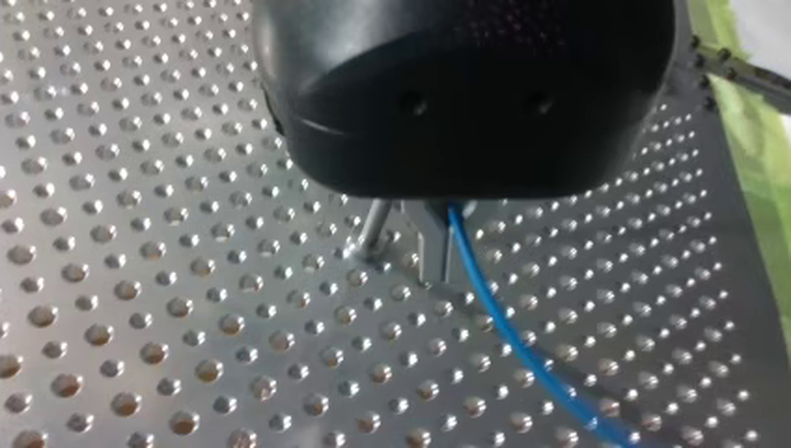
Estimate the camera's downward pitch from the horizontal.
49°

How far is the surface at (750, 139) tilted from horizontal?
7°

